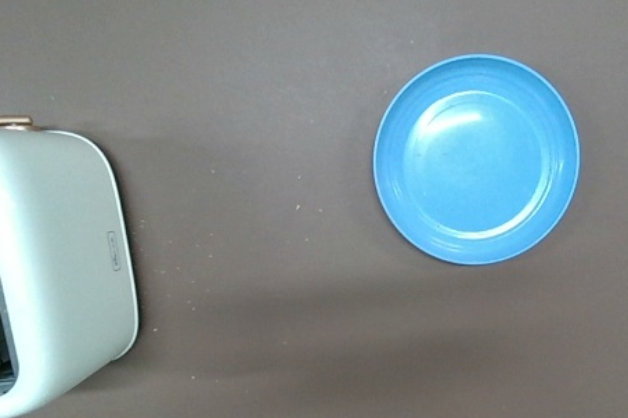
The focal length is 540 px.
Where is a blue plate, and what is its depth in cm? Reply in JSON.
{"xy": [476, 157], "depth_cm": 52.6}
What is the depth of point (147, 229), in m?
0.539
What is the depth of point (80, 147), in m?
0.484
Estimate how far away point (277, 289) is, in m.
0.553
